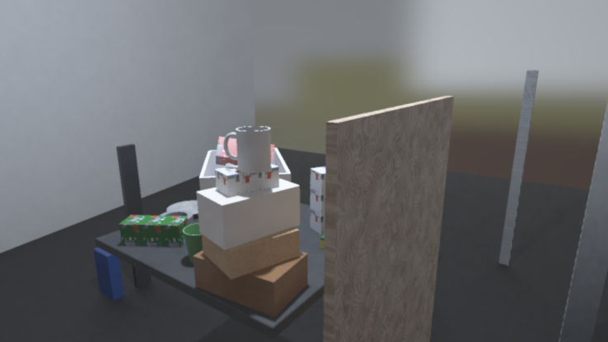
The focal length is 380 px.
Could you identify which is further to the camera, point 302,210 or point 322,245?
point 302,210

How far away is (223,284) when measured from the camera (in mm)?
853

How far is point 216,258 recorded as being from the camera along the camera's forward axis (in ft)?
2.733

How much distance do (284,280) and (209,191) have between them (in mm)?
256

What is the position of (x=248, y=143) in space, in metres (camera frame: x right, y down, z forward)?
(-0.118, -0.057, 0.781)

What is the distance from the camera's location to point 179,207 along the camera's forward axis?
140.7 centimetres

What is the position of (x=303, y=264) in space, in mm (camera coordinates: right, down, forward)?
(-3, 221, 887)

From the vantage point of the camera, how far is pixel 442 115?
1.030 metres

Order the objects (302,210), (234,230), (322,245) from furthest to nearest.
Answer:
(302,210)
(322,245)
(234,230)

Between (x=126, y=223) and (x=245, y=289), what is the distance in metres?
0.501

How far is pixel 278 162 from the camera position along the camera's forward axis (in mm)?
1320

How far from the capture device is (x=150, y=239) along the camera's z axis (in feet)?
3.624

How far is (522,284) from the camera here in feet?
8.179

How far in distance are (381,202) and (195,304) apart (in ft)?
5.994

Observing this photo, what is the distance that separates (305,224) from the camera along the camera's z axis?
128.4 cm

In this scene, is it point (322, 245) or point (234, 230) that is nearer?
point (234, 230)

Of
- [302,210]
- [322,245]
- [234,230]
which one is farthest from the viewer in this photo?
[302,210]

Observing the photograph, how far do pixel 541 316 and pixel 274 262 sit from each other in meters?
2.008

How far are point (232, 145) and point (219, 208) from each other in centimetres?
57.2

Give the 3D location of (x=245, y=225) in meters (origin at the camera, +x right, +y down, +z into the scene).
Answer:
(-0.125, 0.117, 0.790)

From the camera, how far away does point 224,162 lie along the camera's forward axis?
131.3 centimetres

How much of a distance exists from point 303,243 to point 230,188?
1.405 feet
